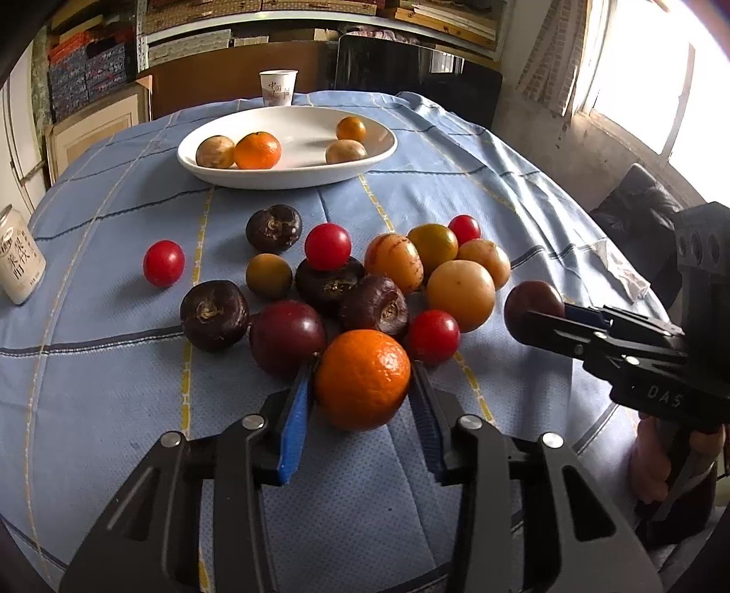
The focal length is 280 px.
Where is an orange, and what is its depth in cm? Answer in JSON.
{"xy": [363, 371], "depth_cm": 10.3}
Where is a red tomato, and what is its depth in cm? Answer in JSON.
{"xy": [163, 264], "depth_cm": 15.1}
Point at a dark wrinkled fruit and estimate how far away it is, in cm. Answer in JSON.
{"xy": [214, 309], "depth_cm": 13.9}
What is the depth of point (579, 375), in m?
0.157
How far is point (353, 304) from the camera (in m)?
0.142
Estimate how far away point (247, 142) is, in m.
0.221
